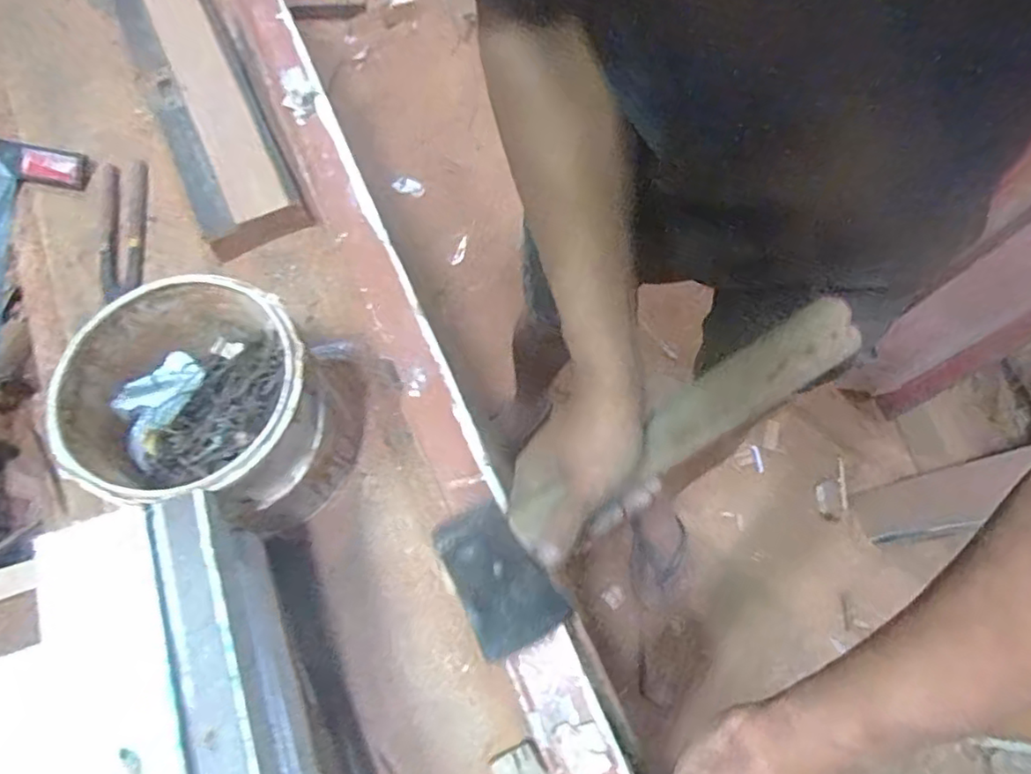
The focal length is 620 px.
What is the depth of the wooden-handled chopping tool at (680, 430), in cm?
44.3
